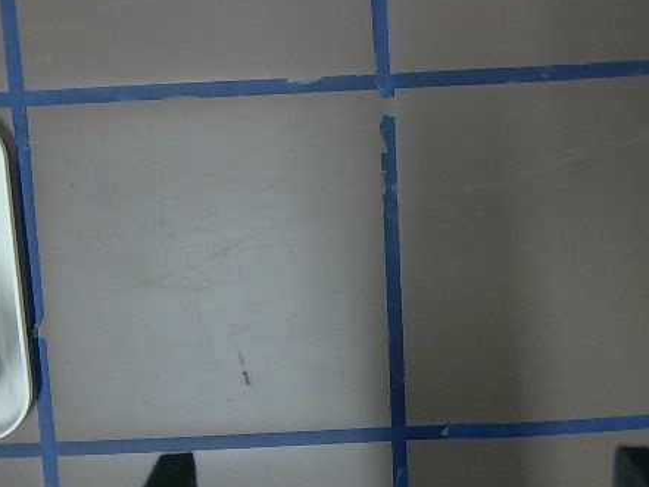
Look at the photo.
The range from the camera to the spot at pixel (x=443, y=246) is 45.4 cm.
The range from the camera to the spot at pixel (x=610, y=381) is 46.4 cm.
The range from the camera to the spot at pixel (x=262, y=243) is 45.8 cm.
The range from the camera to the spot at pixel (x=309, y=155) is 44.9 cm.
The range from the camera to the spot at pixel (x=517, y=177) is 44.6 cm.
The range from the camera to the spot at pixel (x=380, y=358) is 46.7 cm.
